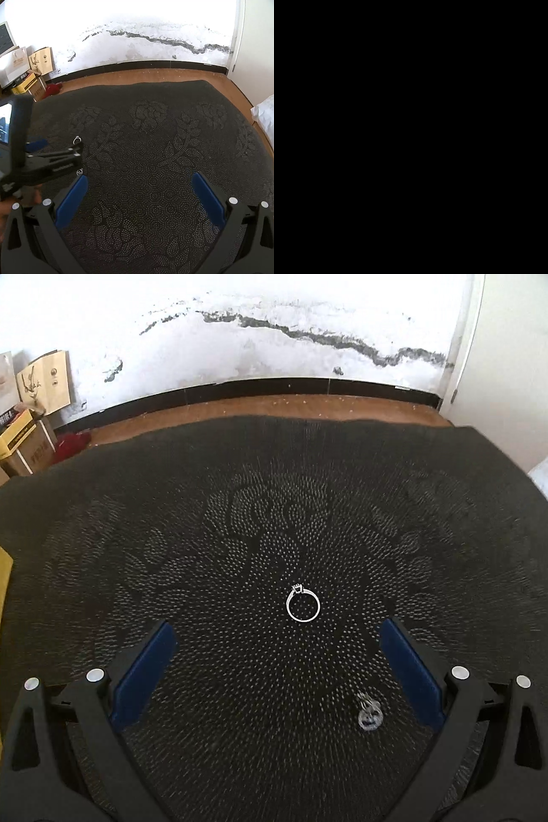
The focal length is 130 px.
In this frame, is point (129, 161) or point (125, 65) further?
point (125, 65)

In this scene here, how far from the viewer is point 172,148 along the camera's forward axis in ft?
0.75

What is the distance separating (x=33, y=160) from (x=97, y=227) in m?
0.13

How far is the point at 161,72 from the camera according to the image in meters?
1.31

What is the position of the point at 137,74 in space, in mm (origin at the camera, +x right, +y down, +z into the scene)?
(4, -681, 1304)

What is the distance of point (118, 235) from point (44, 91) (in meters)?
1.72

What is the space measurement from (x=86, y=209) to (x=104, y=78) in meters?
1.41

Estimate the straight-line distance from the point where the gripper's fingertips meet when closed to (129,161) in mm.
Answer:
96

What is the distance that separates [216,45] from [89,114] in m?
1.66

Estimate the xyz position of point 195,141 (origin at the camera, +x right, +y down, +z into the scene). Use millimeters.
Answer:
(113, 9, 234)

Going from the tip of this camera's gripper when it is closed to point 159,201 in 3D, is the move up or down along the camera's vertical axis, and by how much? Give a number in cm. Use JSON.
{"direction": "down", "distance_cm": 6.0}

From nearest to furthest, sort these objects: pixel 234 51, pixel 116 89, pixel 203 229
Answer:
pixel 203 229
pixel 116 89
pixel 234 51

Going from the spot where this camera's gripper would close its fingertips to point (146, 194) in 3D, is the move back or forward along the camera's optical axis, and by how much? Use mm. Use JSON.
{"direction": "forward", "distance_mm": 57}

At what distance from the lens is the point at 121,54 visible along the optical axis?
4.081 ft

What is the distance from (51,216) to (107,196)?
143mm

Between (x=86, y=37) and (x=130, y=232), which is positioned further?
(x=86, y=37)

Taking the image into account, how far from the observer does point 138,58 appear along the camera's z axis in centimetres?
129.1

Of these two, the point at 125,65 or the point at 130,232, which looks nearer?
the point at 130,232

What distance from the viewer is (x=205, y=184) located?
8.5 centimetres

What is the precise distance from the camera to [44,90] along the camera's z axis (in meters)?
1.22

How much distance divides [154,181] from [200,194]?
0.11 m

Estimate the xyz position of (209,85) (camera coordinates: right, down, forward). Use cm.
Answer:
(24.1, -17.1, 35.6)

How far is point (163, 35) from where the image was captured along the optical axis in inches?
41.42

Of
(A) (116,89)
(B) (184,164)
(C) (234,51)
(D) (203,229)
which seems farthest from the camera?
(C) (234,51)

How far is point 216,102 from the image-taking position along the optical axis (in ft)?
0.98

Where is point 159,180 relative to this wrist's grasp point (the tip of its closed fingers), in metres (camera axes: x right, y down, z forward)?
(0.031, 0.032, 0.068)

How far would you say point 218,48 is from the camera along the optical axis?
105.0 centimetres
